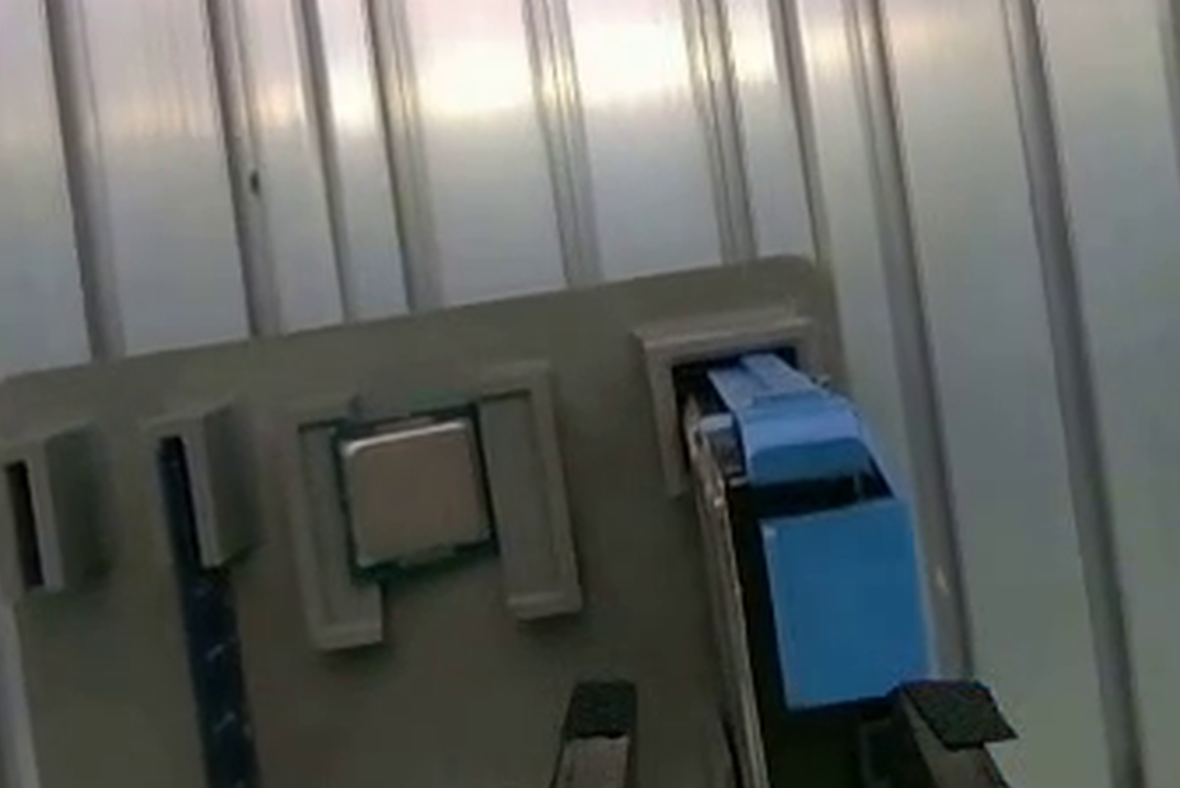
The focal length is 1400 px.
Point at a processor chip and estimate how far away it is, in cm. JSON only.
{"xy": [414, 488], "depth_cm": 32.9}
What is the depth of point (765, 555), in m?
0.190
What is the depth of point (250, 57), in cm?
35.0
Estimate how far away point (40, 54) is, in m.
0.348
